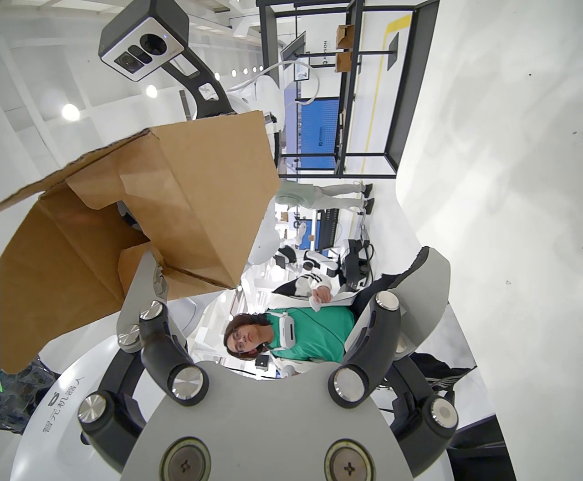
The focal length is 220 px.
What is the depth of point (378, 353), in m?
0.066
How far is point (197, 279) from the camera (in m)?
0.130
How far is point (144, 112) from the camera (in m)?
3.512
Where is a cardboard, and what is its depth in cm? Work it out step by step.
Location: (345, 32)
Endpoints: (345, 25), (345, 48)
Apparent size = 48 − 25 = 23 px
True size ≈ 8.6 cm
Depth = focal length × true size / apparent size = 220 × 8.6 / 23 = 82.3 cm
